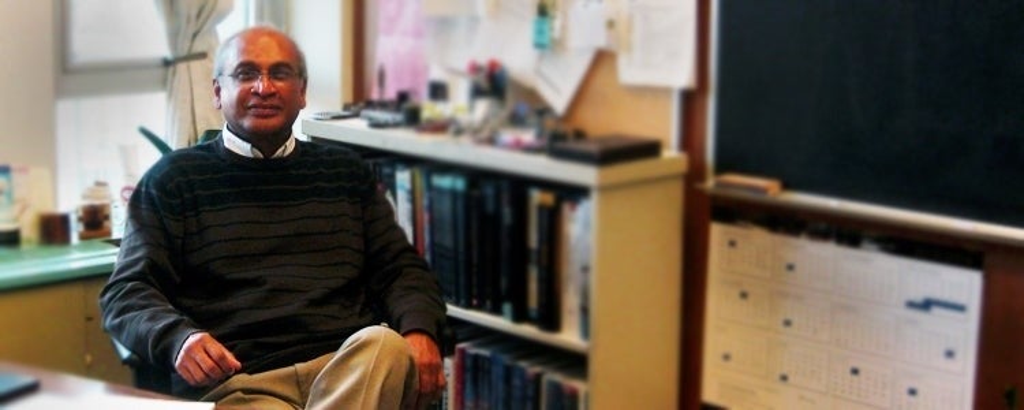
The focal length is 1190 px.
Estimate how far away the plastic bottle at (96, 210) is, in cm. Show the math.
Edges: (95, 181), (95, 238)
Real size: about 11.0 cm
Apparent size = 238 - 181 = 57 px
Distance = focal length * real size / apparent size = 1190 * 11.0 / 57 = 229.6 cm
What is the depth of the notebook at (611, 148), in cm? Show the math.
Edges: (550, 155), (660, 140)
Real size: about 16.7 cm
Apparent size = sqrt((660 - 550)^2 + (155 - 140)^2) = 111 px
Distance = focal length * real size / apparent size = 1190 * 16.7 / 111 = 179.0 cm
